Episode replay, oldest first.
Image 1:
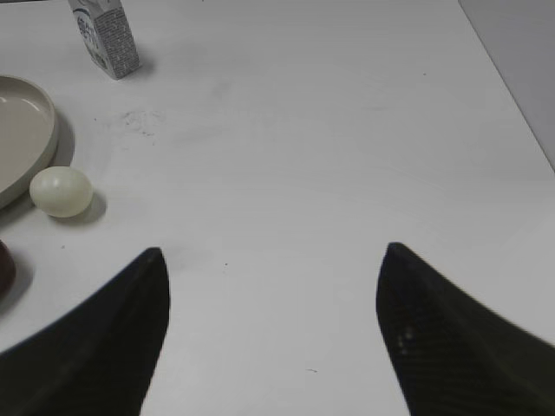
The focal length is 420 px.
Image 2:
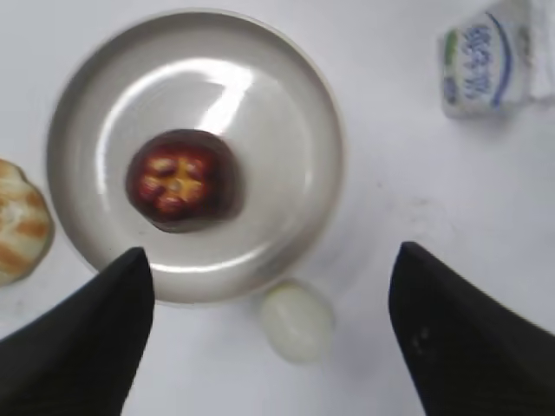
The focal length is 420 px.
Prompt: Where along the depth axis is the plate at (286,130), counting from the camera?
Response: 294 millimetres or so.

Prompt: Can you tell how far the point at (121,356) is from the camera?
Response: I'd estimate 98 millimetres.

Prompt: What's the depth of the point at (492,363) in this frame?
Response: I'd say 73 millimetres.

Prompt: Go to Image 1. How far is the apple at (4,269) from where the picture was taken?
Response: I'd estimate 351 millimetres.

